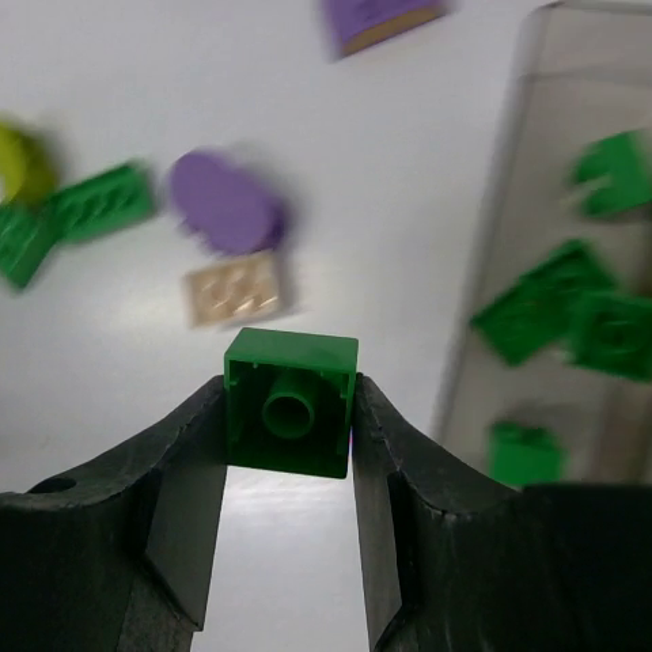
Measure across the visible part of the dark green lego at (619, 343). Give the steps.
Physical size ≈ 3.1 cm
Opposite edges: (612, 374), (631, 296)
Size in the image = √((631 - 612)² + (374 - 296)²) = 80 px
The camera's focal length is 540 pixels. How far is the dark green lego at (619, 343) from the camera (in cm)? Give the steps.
Distance from the camera = focal length × physical size / size in the image = 540 × 3.1 / 80 = 20.9 cm
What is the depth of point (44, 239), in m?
0.315
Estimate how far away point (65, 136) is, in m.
0.323
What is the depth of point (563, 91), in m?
0.261
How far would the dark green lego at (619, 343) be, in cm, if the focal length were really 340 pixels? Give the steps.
Distance from the camera = focal length × physical size / size in the image = 340 × 3.1 / 80 = 13.2 cm
